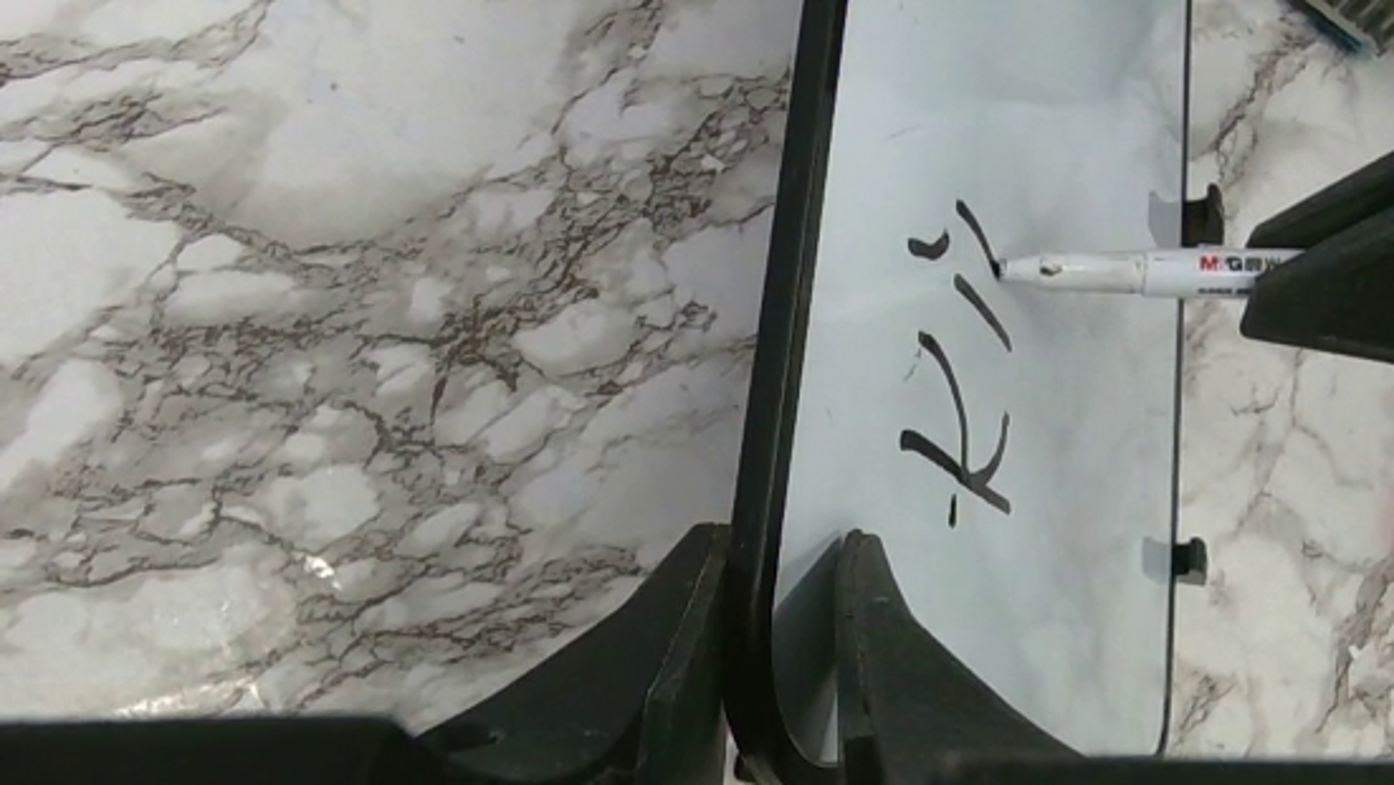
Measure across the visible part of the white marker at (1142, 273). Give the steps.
True size: about 5.0 cm
Endpoints: (1000, 273), (1261, 273)
Size in the image = 1261 - 1000 = 261 px
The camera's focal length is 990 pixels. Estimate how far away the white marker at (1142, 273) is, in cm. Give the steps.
Depth = focal length * true size / size in the image = 990 * 5.0 / 261 = 19.0 cm
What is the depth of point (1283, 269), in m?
0.186
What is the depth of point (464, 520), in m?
0.307
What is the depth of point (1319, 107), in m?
0.504
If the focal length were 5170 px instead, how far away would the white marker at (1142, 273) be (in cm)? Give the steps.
Depth = focal length * true size / size in the image = 5170 * 5.0 / 261 = 99.0 cm
